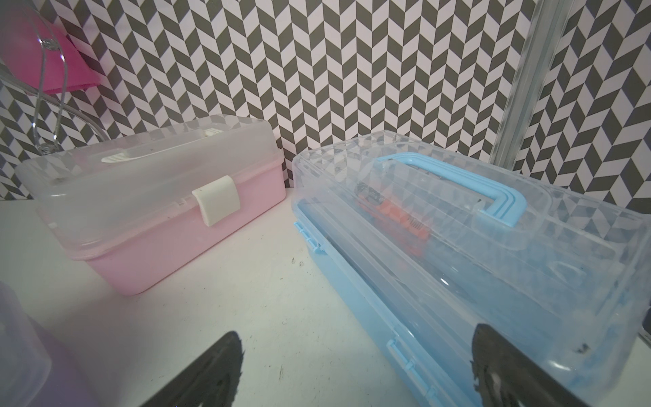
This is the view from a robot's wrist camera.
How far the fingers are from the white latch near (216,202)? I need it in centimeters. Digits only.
28.1
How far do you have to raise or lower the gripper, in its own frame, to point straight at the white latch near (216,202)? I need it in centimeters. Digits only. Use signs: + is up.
-4.6
